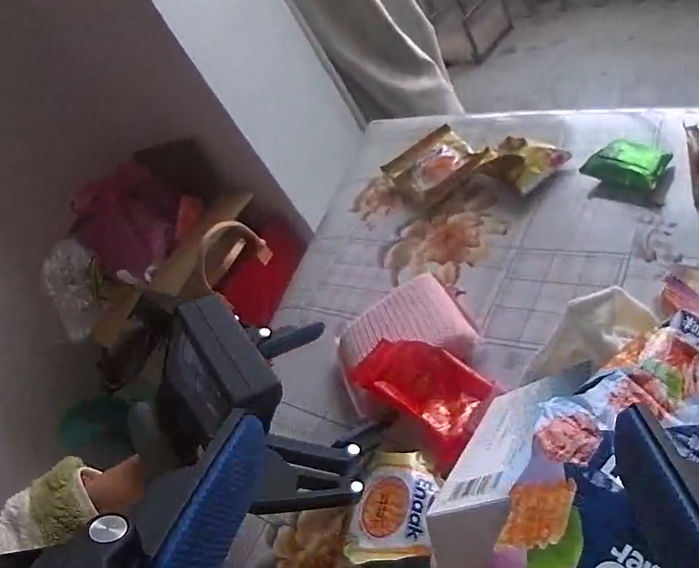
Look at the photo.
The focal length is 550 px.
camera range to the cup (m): Not in the image.
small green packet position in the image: (626,162)
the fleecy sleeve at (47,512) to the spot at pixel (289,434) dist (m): 0.226
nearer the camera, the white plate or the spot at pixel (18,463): Not in the image.
